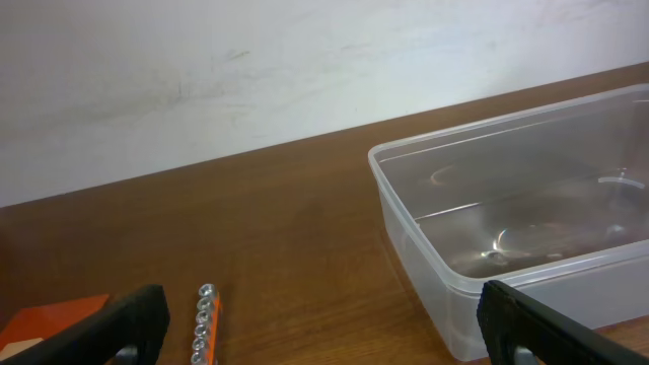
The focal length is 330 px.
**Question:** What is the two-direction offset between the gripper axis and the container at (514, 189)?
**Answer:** right 21.5 cm, down 9.8 cm

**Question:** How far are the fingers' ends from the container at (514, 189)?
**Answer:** 35.3 cm

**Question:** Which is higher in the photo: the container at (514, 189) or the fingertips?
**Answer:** the container at (514, 189)

